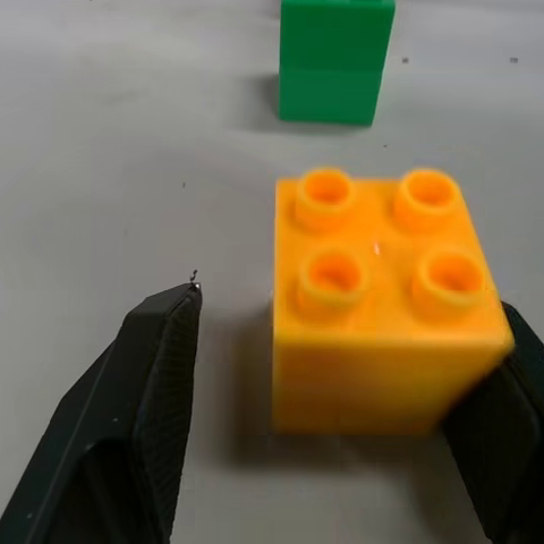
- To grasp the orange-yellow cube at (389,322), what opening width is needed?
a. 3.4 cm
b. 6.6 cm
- a.
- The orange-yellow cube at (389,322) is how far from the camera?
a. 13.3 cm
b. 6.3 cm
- b.
